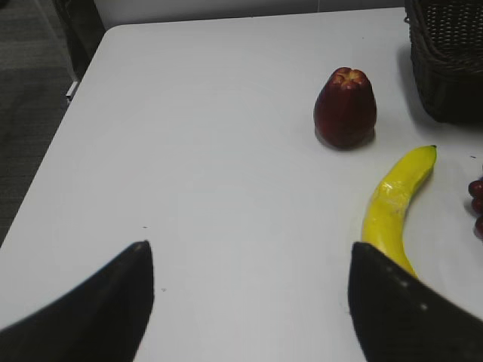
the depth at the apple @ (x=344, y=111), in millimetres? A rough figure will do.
415 mm
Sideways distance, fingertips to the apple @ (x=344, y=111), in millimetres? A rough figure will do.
right 109 mm
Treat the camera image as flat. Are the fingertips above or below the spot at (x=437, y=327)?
above
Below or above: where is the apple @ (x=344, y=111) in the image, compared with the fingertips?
above
